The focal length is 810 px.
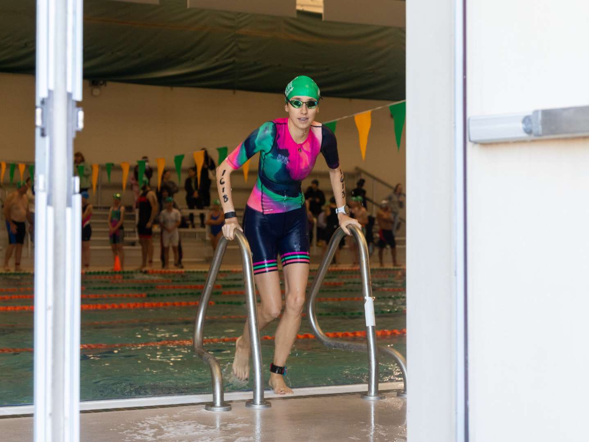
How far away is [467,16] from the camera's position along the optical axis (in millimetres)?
1984

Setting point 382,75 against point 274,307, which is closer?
point 274,307

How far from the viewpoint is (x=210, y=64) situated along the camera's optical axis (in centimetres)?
1493

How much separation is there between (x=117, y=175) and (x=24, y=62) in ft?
24.4

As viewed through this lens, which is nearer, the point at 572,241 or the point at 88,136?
the point at 572,241

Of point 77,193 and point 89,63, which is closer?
point 77,193

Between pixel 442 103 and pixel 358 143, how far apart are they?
2110 centimetres

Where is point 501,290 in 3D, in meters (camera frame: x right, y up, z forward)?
(0.49, -0.16, 1.91)

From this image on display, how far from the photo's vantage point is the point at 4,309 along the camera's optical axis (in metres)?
9.70

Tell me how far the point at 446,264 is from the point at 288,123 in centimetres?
284

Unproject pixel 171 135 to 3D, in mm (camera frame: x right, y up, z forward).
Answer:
(-3258, 2271, 21554)

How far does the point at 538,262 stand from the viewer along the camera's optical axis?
1.86m

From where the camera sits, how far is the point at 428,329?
6.84 ft

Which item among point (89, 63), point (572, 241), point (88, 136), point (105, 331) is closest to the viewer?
point (572, 241)

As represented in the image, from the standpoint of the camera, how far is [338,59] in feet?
51.6

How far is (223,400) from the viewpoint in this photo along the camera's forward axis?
4.13 metres

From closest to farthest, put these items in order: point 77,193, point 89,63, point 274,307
point 77,193 < point 274,307 < point 89,63

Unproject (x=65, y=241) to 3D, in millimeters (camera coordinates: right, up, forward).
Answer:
(-584, -53, 2074)

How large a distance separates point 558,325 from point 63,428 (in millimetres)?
1252

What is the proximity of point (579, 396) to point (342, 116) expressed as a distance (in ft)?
73.0

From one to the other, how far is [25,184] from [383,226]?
7310mm

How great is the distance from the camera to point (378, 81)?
52.5ft

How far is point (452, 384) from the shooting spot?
201cm
